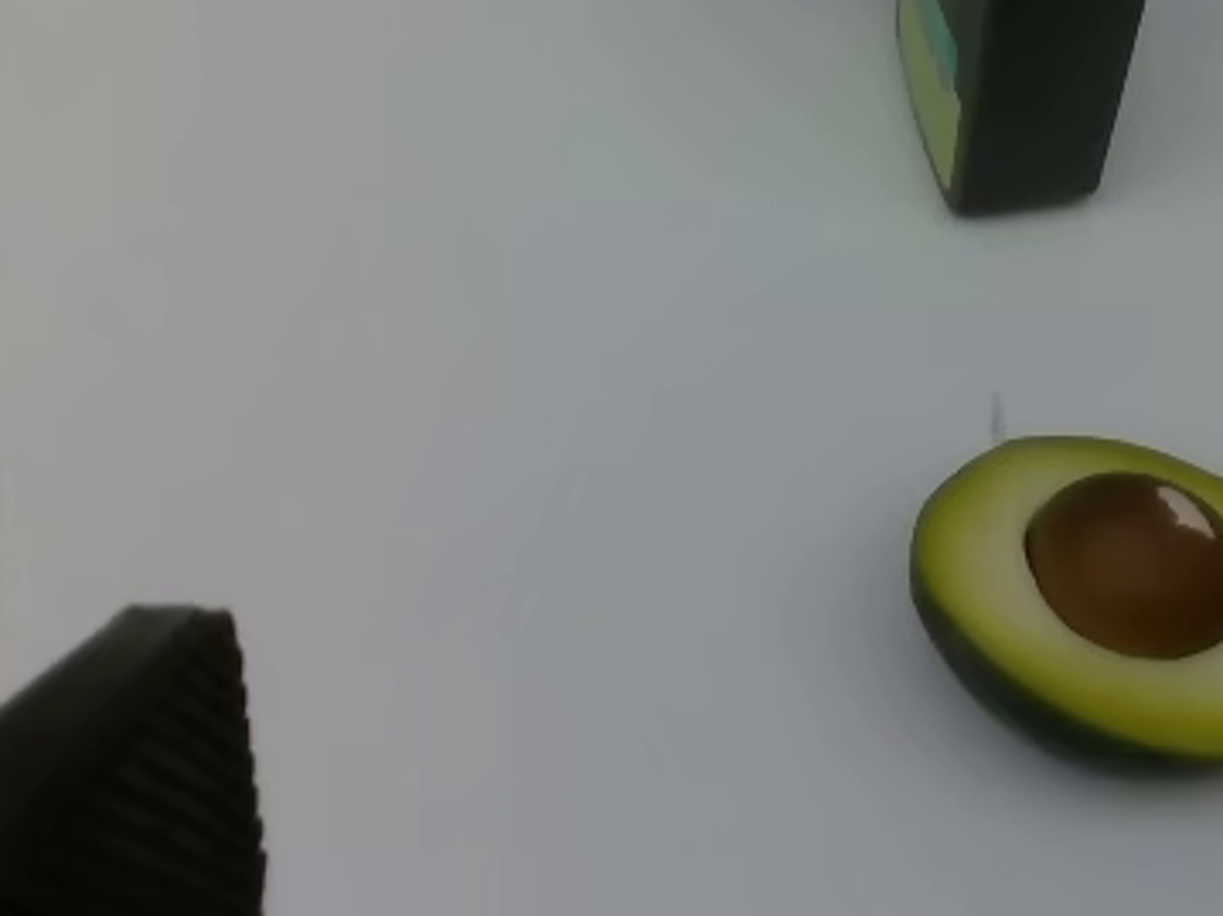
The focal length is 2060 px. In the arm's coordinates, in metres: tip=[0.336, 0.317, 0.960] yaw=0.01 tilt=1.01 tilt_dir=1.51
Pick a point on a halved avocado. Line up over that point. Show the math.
Halved avocado: pixel (1163, 597)
Going straight down, the gripper lands: below the picture
Error right in the picture: about 0.077 m
Error up in the picture: about 0.093 m
Picture right, in the arm's axes = (cos(yaw), sin(yaw)) = (cos(0.01), sin(0.01)) = (1.000, 0.010)
Picture up, in the arm's axes = (-sin(yaw), cos(yaw)) = (-0.010, 1.000)
Move = error right * picture right + error up * picture up = 0.077 * (1.000, 0.010) + 0.093 * (-0.010, 1.000) = (0.076, 0.094) m
New position = tip + move = (0.336, 0.317) + (0.076, 0.094) = (0.412, 0.411) m
Distance to move = sqrt(0.076^2 + 0.094^2) = 0.121 m
Lined up already (within 0.02 m)? 0.121 >= 0.02, so no
